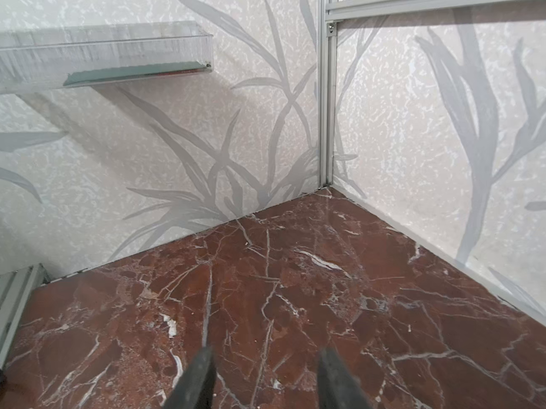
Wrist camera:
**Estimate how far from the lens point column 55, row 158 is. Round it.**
54 cm.

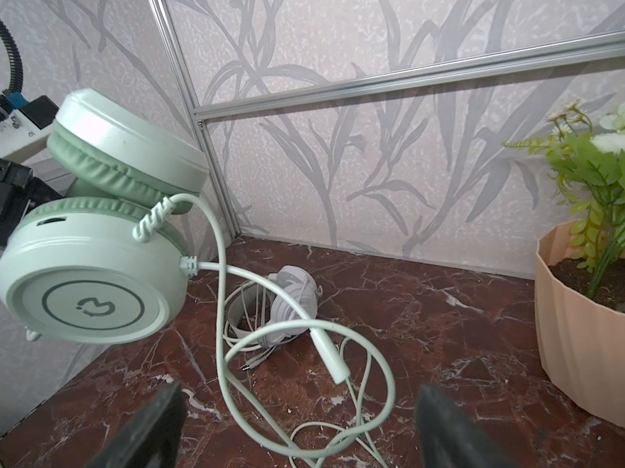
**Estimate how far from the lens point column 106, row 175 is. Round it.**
17 cm.

